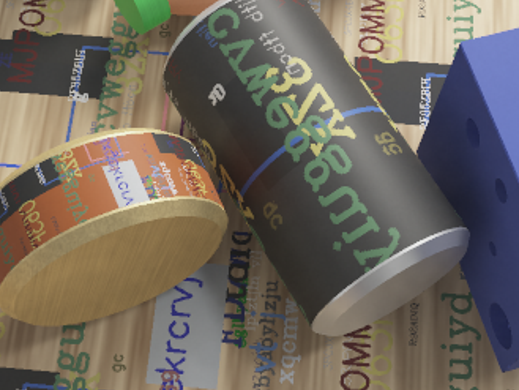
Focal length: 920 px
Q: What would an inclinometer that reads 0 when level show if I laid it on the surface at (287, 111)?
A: 13 deg.
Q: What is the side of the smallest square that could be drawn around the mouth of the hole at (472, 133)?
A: 1 cm.
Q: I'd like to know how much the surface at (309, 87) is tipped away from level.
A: 7 deg.
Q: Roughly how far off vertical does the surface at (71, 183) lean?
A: 83 deg.
